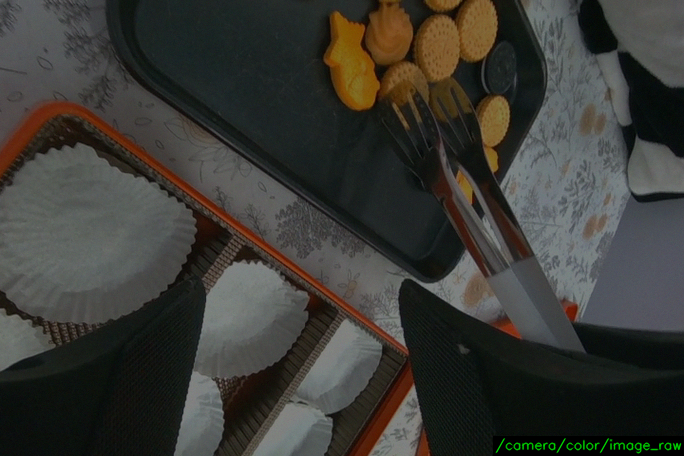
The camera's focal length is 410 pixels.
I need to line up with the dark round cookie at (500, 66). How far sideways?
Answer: Right 17.3 cm.
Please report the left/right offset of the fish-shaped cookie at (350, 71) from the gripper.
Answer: Right 2.9 cm.
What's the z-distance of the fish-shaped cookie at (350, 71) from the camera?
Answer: 26.9 cm.
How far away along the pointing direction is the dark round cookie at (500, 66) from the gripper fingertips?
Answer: 26.6 cm.
